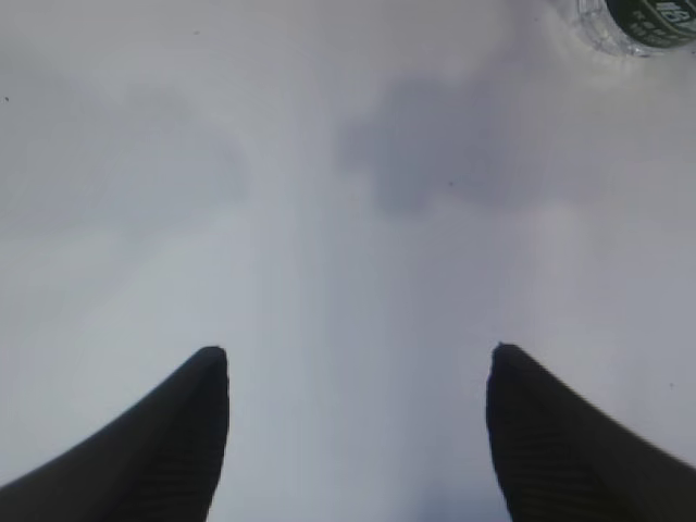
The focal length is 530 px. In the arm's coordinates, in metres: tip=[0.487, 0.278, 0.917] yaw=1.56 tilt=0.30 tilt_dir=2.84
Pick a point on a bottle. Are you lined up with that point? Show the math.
Bottle: at (634, 27)
Going straight down, the gripper lands at: (328, 284)
Gap right in the image ≈ 0.128 m
Gap up in the image ≈ 0.115 m
Image right, in the arm's axes = (cos(yaw), sin(yaw)) = (cos(1.56), sin(1.56)) = (0.011, 1.000)
Image up, in the arm's axes = (-sin(yaw), cos(yaw)) = (-1.000, 0.011)
Move = gap right × image right + gap up × image up = 0.128 × (0.011, 1.000) + 0.115 × (-1.000, 0.011) = (-0.114, 0.129) m
New position = tip + move = (0.487, 0.278) + (-0.114, 0.129) = (0.373, 0.407) m
Distance to move = √((-0.114)² + 0.129²) = 0.172 m
Lined up (within 0.02 m)? 0.172 ≥ 0.02, so no
